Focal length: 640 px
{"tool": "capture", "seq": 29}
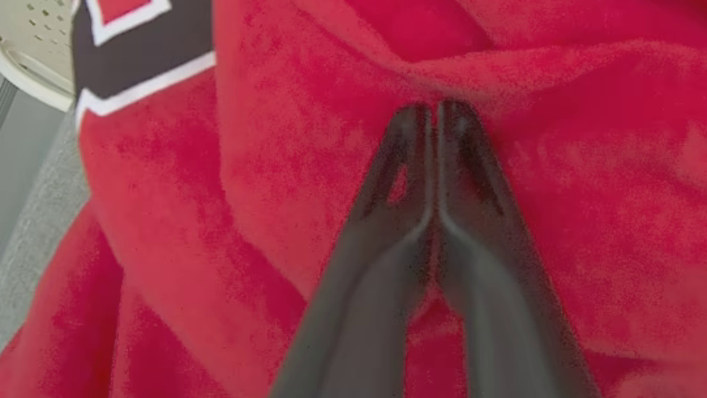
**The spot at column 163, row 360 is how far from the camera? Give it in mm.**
130 millimetres

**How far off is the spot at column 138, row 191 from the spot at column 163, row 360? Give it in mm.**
33 millimetres

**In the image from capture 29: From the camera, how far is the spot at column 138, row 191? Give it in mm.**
122 millimetres

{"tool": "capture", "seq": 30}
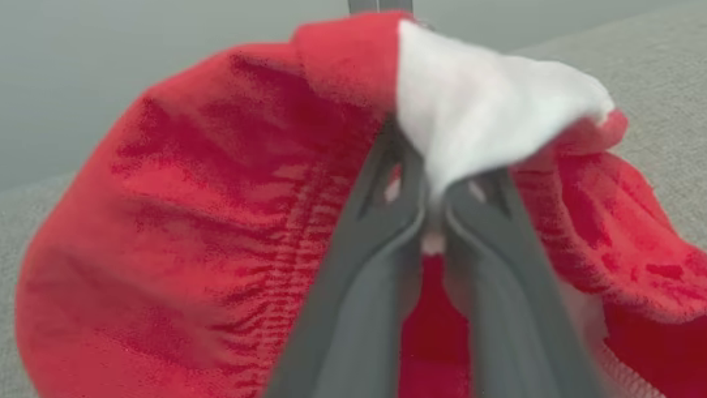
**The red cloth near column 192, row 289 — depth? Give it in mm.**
128 millimetres

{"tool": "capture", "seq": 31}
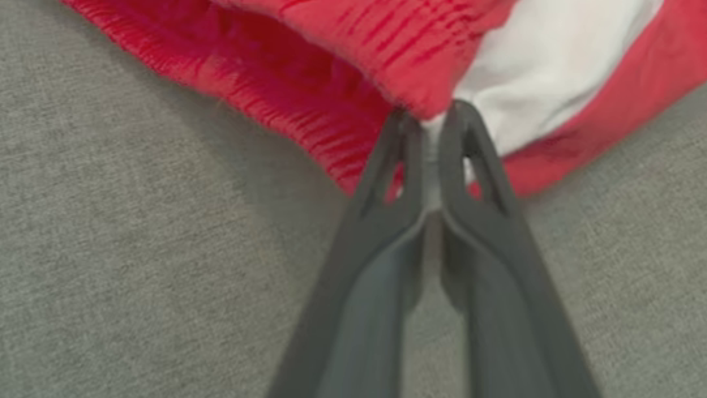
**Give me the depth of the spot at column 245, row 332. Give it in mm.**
186 millimetres

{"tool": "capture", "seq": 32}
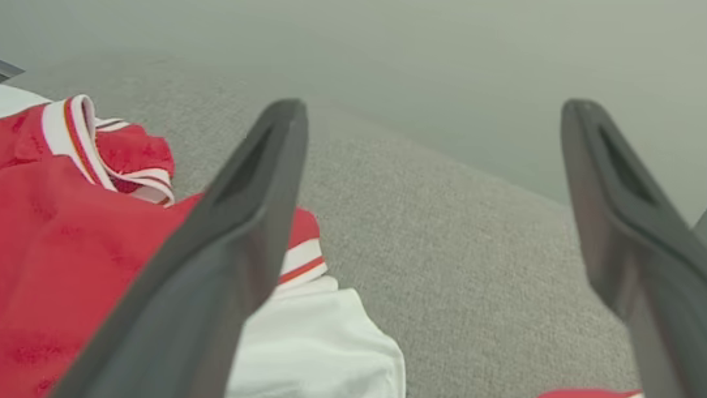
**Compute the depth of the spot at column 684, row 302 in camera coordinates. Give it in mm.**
70 millimetres

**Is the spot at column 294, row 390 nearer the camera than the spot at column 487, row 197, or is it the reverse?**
the spot at column 294, row 390

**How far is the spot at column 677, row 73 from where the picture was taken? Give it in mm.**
664 millimetres

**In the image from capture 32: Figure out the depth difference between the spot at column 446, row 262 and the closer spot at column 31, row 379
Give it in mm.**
154 millimetres

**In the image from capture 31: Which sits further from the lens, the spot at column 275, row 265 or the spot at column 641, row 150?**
the spot at column 641, row 150

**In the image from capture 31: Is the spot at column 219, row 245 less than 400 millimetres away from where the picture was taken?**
yes

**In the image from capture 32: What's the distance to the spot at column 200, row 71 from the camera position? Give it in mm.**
489 millimetres

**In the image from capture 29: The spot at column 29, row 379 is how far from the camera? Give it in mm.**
139 millimetres

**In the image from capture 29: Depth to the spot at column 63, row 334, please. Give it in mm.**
142 millimetres

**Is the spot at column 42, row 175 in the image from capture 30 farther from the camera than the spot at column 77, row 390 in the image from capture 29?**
yes

